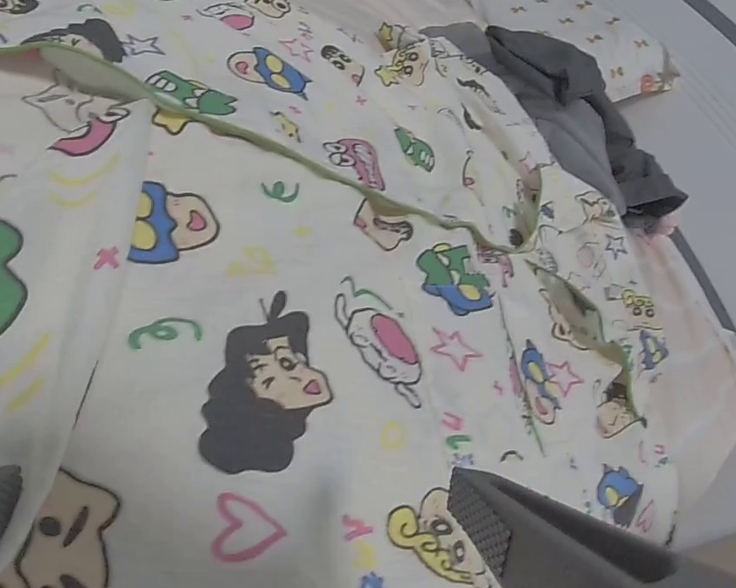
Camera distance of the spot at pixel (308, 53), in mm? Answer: 308 mm
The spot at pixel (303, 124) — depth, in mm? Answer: 255 mm
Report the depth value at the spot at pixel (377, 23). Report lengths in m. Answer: 0.487 m
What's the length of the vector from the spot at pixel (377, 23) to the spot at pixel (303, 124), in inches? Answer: 12.7 in
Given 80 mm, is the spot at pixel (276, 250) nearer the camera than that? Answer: No
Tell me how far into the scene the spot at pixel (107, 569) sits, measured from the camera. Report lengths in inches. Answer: 3.6 in
